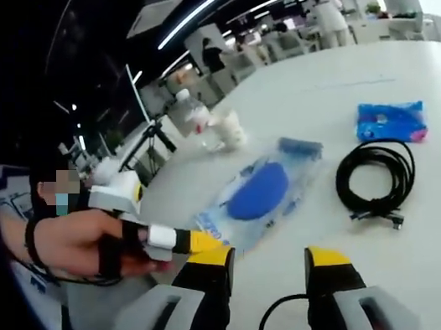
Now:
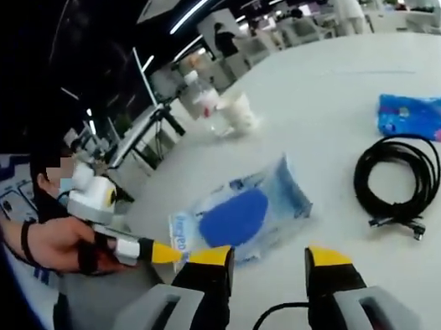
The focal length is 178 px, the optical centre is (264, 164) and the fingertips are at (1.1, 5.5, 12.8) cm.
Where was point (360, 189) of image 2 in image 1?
[342, 189]
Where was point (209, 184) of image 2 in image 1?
[202, 198]
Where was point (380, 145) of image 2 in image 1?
[359, 150]
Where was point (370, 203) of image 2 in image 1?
[350, 201]
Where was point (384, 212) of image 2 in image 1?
[363, 207]
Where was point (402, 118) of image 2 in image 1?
[379, 125]
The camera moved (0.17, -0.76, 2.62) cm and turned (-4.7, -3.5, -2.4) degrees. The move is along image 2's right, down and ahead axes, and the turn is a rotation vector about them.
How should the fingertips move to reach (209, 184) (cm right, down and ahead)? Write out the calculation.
In image 1: (202, 198)
Lens distortion: small
Without the rotation = (202, 198) rotated by (4.7, 3.5, 2.4) degrees = (214, 180)
Disparity in x = 214 - 209 = 5 px, too small to triangulate
Depth by eye: about 31.8 cm
Right of the camera: about -10.3 cm
Down from the camera: about 3.8 cm
Offset = (right, down, depth) - fingertips = (-10.3, 3.8, 31.8) - (1.1, 5.5, 12.8) = (-11.4, -1.7, 19.0) cm
If I closed now, would that point be between the fingertips? no
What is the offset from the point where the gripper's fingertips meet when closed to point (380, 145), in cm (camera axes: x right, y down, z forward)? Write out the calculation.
In image 1: (359, 150)
Lens distortion: too large to triangulate
Depth by eye: about 19.2 cm
Right of the camera: about 14.7 cm
Down from the camera: about -2.4 cm
Offset = (right, down, depth) - fingertips = (14.7, -2.4, 19.2) - (1.1, 5.5, 12.8) = (13.6, -7.9, 6.4) cm
If I closed now, would that point be between the fingertips? no
